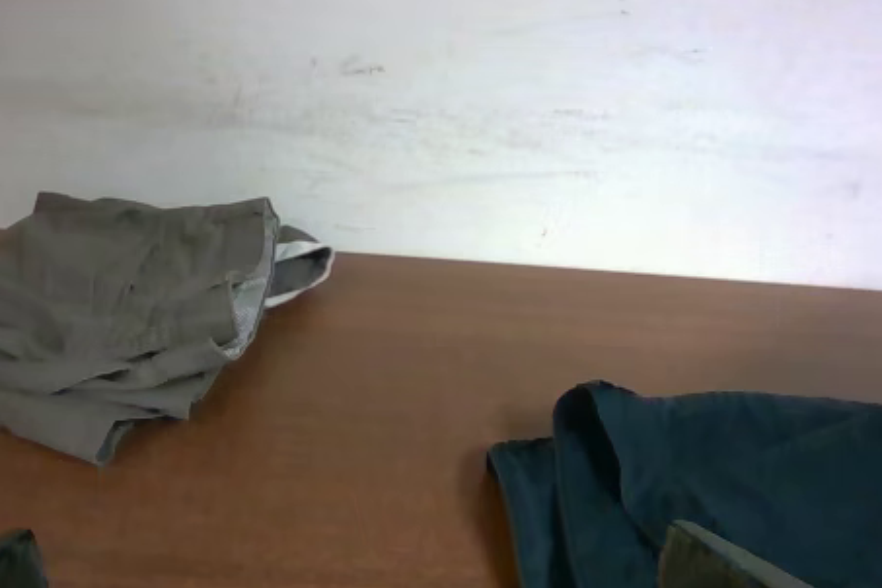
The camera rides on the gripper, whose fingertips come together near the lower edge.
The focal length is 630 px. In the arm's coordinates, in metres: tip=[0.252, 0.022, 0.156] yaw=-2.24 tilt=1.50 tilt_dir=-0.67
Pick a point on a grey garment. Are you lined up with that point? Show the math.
Grey garment: pixel (65, 326)
Where the gripper would land if lowered vertically: below the image
Offset right in the image ≈ -0.185 m
Offset up in the image ≈ 0.295 m
Image right, in the arm's axes = (cos(yaw), sin(yaw)) = (cos(-2.24), sin(-2.24)) = (-0.620, -0.784)
Image up, in the arm's axes = (-sin(yaw), cos(yaw)) = (0.784, -0.620)
Move = offset right × image right + offset up × image up = -0.185 × (-0.620, -0.784) + 0.295 × (0.784, -0.620) = (0.346, -0.038) m
Goal = tip + move = (0.252, 0.022) + (0.346, -0.038) = (0.598, -0.016) m
Distance to move = √(0.346² + (-0.038)²) = 0.348 m
Lined up (within 0.02 m)? 0.348 ≥ 0.02, so no
